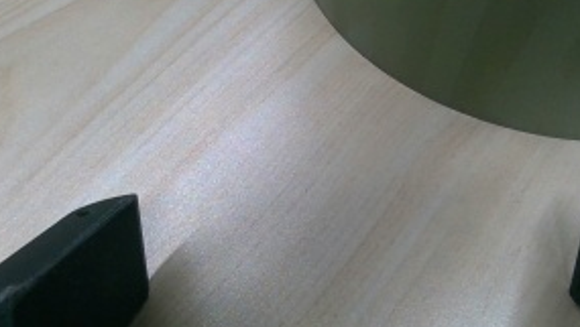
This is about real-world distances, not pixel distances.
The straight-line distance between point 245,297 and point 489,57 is 7.5 centimetres.
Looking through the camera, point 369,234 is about 10.2 centimetres away.
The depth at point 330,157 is 11.2 centimetres.
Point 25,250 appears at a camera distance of 6.5 centimetres.
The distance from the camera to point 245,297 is 9.6 centimetres.
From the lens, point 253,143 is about 11.5 centimetres away.
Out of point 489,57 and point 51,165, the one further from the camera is point 51,165.
